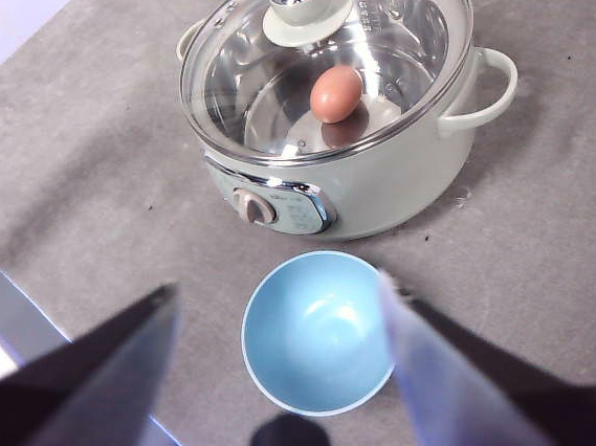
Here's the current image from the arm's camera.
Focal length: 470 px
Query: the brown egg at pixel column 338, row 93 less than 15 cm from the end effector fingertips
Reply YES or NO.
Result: NO
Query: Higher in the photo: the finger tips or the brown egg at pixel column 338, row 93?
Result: the brown egg at pixel column 338, row 93
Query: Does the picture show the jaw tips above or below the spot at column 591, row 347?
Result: above
